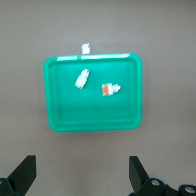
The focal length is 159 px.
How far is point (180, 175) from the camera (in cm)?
64.2
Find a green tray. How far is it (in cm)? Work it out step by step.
Location: (92, 127)
Edges: (45, 95), (142, 90)
Span in pixels = sqrt((142 - 45)^2 + (95 - 90)^2) = 97 px
Real span ≈ 33.0 cm
Distance = focal length * real span / span in pixels = 159 * 33.0 / 97 = 54.1 cm
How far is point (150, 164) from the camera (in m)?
0.631
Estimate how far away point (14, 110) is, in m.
0.583
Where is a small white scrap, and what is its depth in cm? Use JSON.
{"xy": [85, 49], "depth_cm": 53.9}
